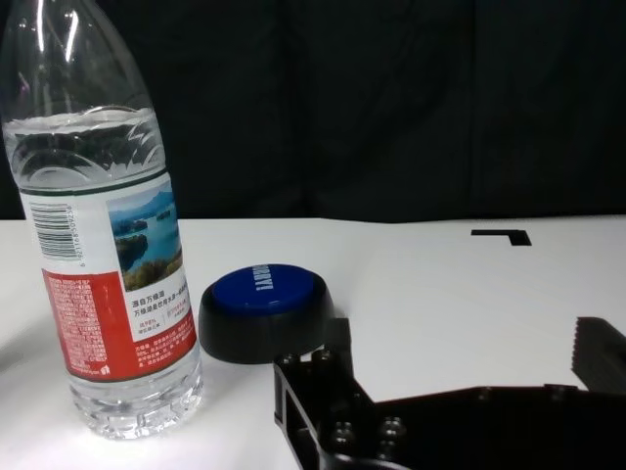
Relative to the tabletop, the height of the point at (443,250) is 0.0 cm.
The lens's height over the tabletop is 17.6 cm.
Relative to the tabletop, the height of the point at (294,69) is 14.9 cm.
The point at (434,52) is 15.6 cm above the tabletop.
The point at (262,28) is 18.8 cm above the tabletop.
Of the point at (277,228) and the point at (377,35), the point at (277,228) is lower.
